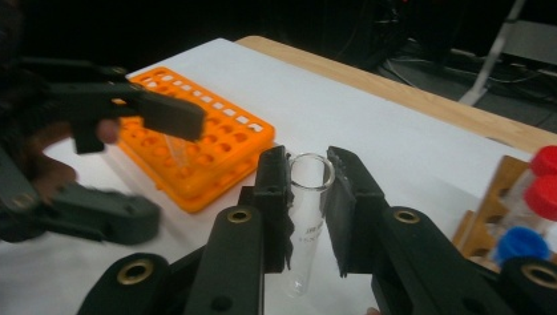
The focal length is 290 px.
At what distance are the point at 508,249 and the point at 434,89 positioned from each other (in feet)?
5.62

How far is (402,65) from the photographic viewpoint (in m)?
1.82

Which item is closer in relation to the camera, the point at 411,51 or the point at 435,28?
the point at 435,28

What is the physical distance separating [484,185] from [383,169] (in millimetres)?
104

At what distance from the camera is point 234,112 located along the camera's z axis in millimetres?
346

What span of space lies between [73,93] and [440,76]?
192.8 cm

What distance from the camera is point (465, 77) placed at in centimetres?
167.8

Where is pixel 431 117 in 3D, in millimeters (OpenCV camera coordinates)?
(210, -55, 396)

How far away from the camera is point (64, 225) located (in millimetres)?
114

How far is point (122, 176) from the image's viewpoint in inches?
13.19

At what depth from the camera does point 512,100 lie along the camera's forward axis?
1483 mm

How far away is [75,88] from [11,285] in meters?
0.20

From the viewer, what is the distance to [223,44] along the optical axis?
60.6cm

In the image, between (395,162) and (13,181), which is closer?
(13,181)

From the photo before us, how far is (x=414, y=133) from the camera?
37.3cm

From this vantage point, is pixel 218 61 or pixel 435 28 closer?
pixel 218 61

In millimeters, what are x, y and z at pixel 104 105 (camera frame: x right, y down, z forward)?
(-103, -31, 170)
